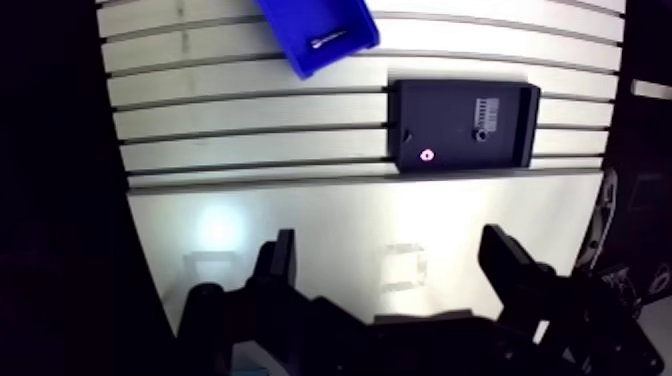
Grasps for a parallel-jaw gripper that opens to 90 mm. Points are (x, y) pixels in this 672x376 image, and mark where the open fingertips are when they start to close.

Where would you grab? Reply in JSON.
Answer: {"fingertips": [[468, 94], [469, 73]]}

